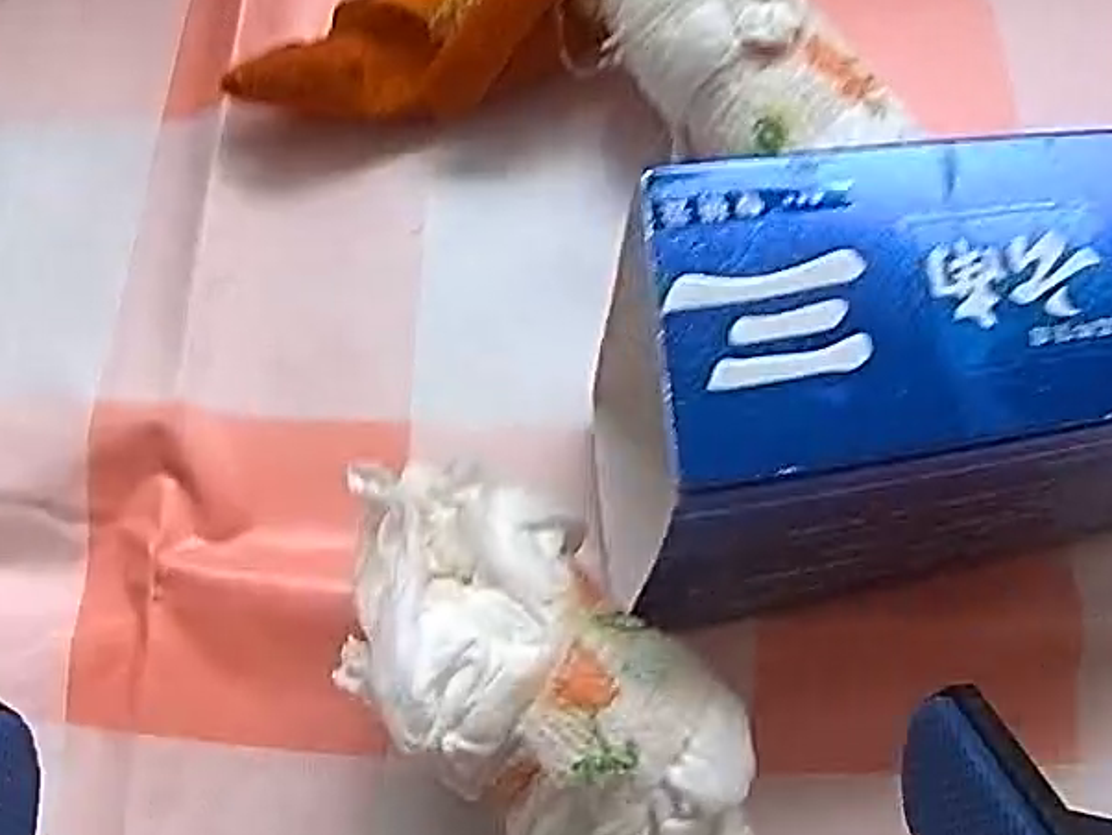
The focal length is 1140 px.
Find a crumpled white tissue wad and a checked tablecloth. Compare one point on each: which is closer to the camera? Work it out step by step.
Crumpled white tissue wad: at (551, 712), depth ≈ 13.3 cm
Checked tablecloth: at (198, 326), depth ≈ 19.2 cm
Depths: 13.3 < 19.2
Answer: crumpled white tissue wad
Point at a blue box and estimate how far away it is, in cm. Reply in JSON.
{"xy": [972, 359], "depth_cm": 12.2}
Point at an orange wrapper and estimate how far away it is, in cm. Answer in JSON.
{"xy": [435, 45], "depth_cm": 19.1}
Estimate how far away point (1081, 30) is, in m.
0.199
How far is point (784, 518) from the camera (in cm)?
12.9
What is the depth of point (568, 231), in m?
0.194
